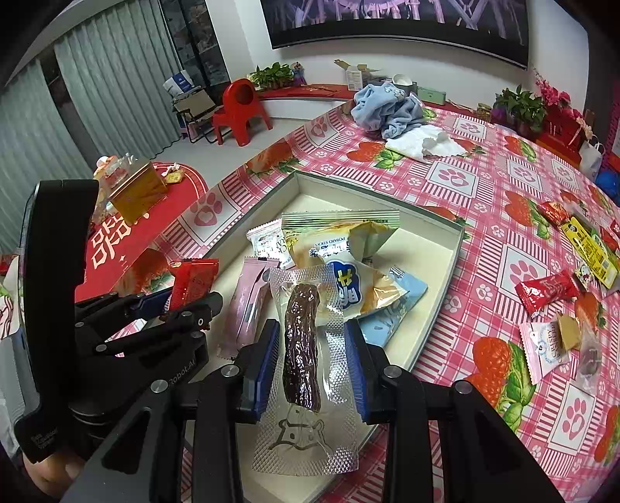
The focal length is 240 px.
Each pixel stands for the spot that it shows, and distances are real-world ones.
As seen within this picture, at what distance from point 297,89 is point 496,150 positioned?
69.79 inches

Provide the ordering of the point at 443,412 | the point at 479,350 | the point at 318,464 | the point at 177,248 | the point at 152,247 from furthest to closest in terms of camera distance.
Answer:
1. the point at 177,248
2. the point at 152,247
3. the point at 479,350
4. the point at 318,464
5. the point at 443,412

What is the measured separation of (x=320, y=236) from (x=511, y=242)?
0.231m

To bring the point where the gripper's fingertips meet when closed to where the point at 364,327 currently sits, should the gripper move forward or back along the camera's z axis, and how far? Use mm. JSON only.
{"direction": "forward", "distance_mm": 45}

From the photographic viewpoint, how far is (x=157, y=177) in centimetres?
57.7

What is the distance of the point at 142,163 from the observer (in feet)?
1.770

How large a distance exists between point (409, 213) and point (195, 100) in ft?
8.396

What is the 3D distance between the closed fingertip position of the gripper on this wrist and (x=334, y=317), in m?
0.013

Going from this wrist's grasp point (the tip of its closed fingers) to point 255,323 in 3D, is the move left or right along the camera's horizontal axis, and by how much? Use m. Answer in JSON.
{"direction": "left", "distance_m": 0.048}

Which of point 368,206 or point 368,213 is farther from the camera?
point 368,206

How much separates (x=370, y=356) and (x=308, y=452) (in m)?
0.057

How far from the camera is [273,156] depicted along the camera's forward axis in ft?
1.054

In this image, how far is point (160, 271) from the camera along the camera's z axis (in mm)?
246

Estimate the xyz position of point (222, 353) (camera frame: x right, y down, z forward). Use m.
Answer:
(-0.079, 0.078, 0.188)

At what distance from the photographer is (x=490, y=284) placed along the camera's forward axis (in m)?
0.189

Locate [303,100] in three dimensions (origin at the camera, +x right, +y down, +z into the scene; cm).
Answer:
(-6.9, -124.7, 150.7)

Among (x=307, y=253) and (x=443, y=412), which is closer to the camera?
(x=443, y=412)

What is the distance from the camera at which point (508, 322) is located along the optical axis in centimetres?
16.4

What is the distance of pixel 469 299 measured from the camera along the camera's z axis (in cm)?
18.6

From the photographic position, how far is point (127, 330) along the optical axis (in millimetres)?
212

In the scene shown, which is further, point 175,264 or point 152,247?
point 152,247

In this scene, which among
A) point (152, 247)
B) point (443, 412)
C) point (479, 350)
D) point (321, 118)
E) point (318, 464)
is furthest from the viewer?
point (321, 118)

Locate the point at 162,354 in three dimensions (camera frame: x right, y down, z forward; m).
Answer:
(-0.075, 0.045, 0.096)

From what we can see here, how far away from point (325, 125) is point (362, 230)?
0.304 metres

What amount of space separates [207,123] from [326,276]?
8.629ft

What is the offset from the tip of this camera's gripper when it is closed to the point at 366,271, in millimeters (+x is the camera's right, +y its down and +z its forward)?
(39, -32, 46)

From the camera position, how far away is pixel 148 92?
1692mm
